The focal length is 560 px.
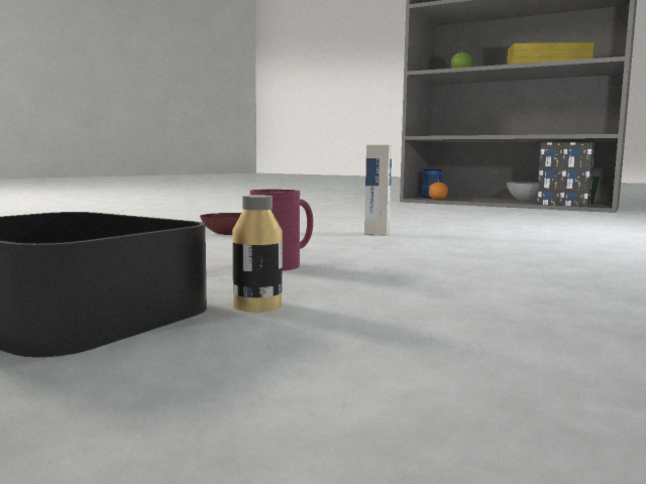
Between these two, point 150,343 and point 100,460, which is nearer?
point 100,460

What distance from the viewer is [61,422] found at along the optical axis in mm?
325

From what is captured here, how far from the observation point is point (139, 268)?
0.49m

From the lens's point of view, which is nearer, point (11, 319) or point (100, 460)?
point (100, 460)

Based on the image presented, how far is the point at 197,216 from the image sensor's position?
4.938 feet

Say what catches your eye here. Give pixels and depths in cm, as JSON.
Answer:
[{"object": "bottle", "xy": [256, 257], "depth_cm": 55.8}, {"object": "box", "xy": [378, 190], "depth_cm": 114.7}, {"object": "bin", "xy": [95, 278], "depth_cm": 44.8}]

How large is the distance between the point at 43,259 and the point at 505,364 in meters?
0.36

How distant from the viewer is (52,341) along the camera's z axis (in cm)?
43.1

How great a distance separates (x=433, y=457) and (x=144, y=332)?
0.977 ft

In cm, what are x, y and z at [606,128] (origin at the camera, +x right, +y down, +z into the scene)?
(101.6, -40.8, 202.1)

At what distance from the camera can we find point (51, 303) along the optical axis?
1.402 feet

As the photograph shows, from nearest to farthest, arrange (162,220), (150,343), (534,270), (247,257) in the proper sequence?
(150,343), (247,257), (162,220), (534,270)

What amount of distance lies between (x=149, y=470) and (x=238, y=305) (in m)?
0.30

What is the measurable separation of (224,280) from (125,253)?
246mm

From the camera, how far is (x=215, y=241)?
3.442 ft

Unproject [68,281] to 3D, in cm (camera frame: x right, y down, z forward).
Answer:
(-19.5, 3.1, 43.1)

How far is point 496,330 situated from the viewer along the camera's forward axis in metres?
0.52

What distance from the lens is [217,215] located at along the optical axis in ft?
3.97
